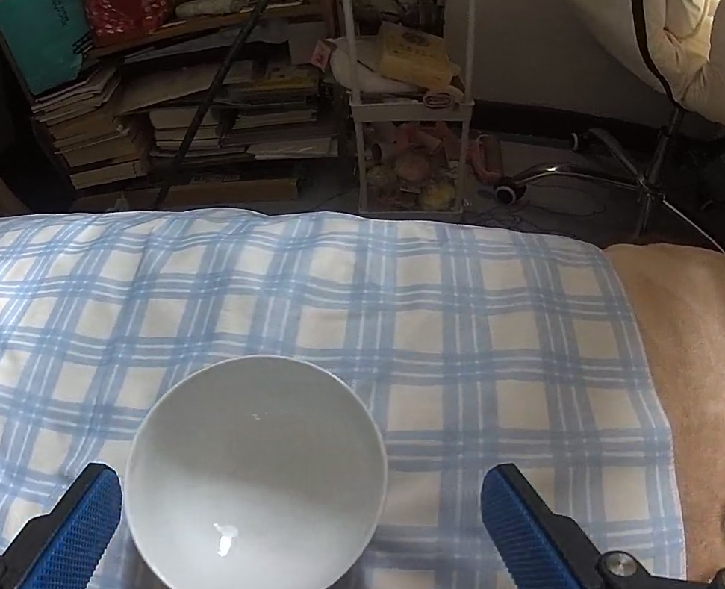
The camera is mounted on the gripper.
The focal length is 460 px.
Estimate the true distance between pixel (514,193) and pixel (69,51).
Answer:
960 mm
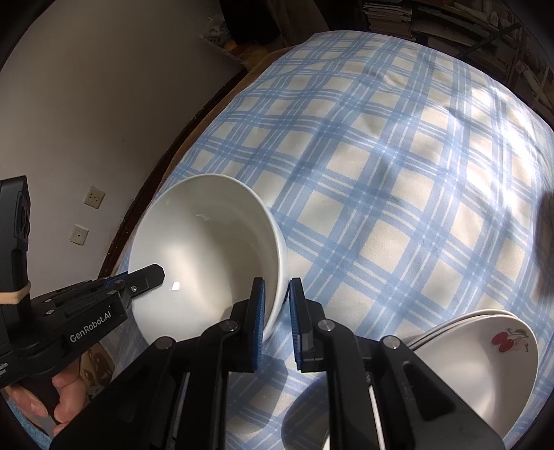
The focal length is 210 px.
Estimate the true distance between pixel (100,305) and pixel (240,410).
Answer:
142 mm
